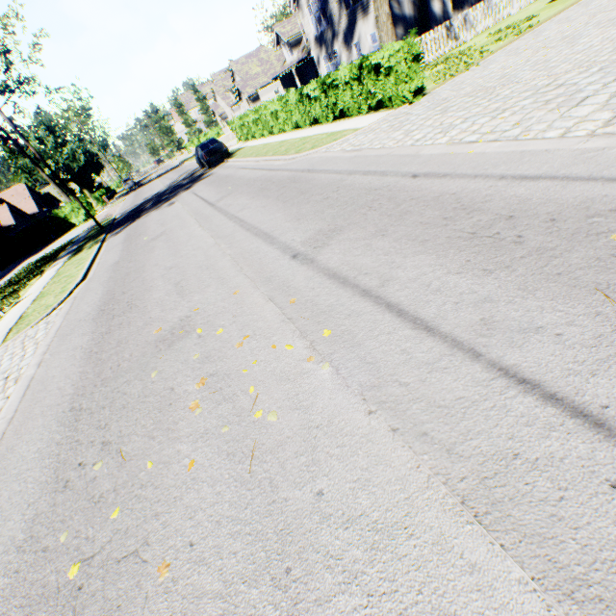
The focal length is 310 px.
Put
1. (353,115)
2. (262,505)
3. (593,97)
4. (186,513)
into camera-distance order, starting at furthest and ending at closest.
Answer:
(353,115) → (593,97) → (186,513) → (262,505)

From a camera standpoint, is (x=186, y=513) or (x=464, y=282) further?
(x=464, y=282)

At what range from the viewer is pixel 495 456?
73.2 inches

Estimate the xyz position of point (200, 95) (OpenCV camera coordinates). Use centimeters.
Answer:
(-2637, -5215, 7569)

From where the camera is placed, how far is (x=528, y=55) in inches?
352

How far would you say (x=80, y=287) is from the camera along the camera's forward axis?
10219 millimetres

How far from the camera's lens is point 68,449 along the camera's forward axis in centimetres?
369

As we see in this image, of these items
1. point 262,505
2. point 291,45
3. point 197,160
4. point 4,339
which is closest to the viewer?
point 262,505

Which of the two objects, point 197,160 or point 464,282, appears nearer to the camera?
point 464,282

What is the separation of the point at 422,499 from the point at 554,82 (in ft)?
27.8

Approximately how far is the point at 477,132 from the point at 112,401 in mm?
7623

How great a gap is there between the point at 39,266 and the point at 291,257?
21797 millimetres

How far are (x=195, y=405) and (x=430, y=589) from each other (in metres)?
2.57

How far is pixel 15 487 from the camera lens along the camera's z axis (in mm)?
3543

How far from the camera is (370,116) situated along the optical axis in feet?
37.4

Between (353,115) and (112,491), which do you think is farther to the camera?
(353,115)

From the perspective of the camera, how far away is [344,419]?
2.47m

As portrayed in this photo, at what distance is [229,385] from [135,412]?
4.36ft

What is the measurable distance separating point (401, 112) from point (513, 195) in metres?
8.02

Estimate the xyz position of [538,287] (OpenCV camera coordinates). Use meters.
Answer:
(1.98, -0.18, 2.65)

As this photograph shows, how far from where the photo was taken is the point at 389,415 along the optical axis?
2340mm

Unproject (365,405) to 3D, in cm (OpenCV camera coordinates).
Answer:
(46, 79, 249)

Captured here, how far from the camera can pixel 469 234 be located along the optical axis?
3.62 meters
